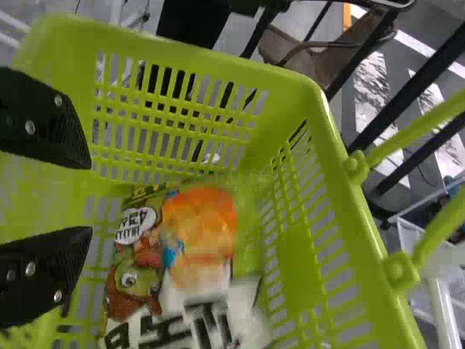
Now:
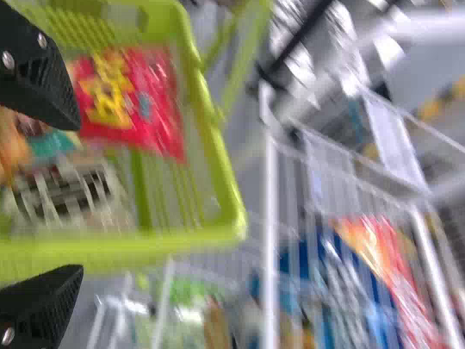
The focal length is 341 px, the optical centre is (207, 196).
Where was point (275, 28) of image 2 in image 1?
[359, 105]
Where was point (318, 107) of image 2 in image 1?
[410, 188]
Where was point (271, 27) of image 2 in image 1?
[355, 103]
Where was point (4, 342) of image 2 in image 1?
on the gripper
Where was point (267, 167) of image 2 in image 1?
[449, 348]
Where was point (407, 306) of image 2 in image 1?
out of view
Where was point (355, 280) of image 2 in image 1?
out of view
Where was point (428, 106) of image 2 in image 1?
out of view
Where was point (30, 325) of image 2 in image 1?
on the gripper
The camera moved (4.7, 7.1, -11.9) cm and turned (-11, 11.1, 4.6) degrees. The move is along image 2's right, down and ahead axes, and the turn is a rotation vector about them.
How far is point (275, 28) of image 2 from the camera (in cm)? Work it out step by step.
Same point in image 1: (359, 105)
Lens distortion: small
Corrected for the turn = (359, 105) rotated by (11, -11.1, -4.6) degrees = (283, 29)
Parallax in x = 283 - 275 = 8 px, too small to triangulate
Depth ≈ 269.5 cm
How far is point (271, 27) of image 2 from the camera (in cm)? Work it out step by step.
Same point in image 1: (355, 103)
Lens distortion: small
Corrected for the turn = (355, 103) rotated by (11, -11.1, -4.6) degrees = (279, 27)
Parallax in x = 279 - 271 = 8 px, too small to triangulate
Depth ≈ 268.4 cm
